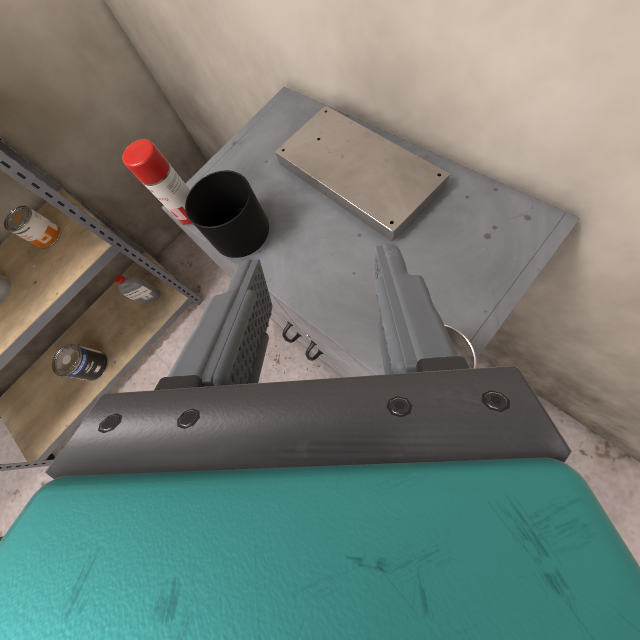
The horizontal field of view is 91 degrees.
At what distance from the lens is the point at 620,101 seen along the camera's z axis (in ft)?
1.326

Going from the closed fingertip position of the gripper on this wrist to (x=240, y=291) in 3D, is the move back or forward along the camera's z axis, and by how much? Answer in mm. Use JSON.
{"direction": "back", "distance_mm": 28}

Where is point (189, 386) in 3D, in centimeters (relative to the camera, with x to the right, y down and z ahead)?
(-3.5, 1.8, 8.4)

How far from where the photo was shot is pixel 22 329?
1.094 metres

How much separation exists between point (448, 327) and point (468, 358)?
5.4cm

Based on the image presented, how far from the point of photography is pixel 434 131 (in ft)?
2.047

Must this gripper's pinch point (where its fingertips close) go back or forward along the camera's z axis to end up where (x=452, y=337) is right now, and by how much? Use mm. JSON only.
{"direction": "forward", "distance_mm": 311}

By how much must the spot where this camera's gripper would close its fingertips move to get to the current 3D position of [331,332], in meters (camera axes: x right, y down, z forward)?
(0.021, 0.043, 0.421)

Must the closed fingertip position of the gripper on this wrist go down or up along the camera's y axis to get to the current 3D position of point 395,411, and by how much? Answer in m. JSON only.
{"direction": "down", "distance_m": 0.038}

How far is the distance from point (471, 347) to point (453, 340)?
45mm

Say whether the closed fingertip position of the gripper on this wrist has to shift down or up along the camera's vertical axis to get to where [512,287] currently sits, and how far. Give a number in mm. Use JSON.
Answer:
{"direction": "up", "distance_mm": 36}

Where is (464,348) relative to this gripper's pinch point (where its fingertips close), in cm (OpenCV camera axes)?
(20.8, 6.1, 29.8)

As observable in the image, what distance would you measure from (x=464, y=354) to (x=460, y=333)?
4.4 cm

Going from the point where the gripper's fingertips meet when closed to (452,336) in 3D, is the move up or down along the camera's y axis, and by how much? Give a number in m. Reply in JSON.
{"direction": "down", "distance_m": 0.045}

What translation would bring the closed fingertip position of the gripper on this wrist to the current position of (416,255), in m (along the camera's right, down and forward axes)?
(0.183, -0.102, 0.440)

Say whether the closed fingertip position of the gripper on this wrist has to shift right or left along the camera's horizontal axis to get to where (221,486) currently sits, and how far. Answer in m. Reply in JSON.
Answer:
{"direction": "left", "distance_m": 0.017}

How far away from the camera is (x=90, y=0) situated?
1068 mm

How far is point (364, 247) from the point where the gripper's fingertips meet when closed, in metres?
0.490

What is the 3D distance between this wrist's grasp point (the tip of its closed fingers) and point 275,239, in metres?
0.540

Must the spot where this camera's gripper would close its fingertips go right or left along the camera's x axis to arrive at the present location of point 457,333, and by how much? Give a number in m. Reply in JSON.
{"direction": "right", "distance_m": 0.193}
